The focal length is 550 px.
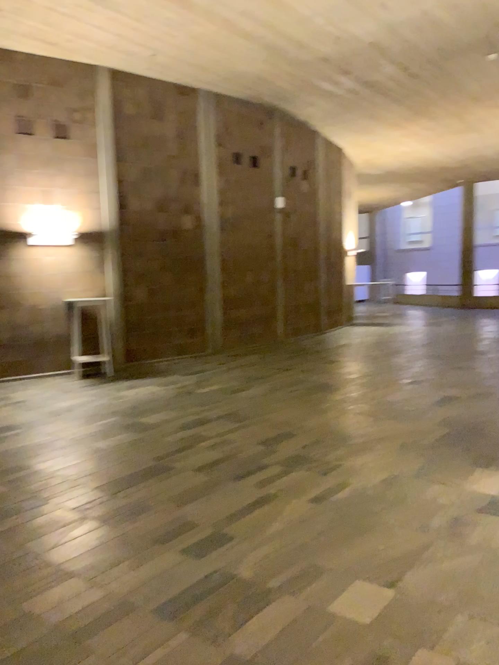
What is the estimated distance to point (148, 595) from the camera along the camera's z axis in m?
2.48

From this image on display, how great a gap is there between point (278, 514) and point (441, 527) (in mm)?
919

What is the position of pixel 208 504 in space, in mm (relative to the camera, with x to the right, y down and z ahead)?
(-252, 1112, 3443)

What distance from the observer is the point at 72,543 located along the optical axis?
2.97 m

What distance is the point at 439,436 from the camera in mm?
4602

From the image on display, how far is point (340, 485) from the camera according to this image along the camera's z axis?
12.1ft

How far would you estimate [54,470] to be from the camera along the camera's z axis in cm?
409

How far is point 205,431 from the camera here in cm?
497

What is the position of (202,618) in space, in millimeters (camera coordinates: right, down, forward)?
(-190, 1217, 2297)

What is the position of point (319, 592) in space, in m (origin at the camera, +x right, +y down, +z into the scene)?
(0.32, 1.19, 2.46)

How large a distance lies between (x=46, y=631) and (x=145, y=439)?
2.56 metres

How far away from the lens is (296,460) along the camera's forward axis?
419 centimetres

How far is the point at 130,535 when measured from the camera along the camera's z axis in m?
3.05

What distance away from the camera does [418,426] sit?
4.90 m

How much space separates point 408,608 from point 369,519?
2.77 ft
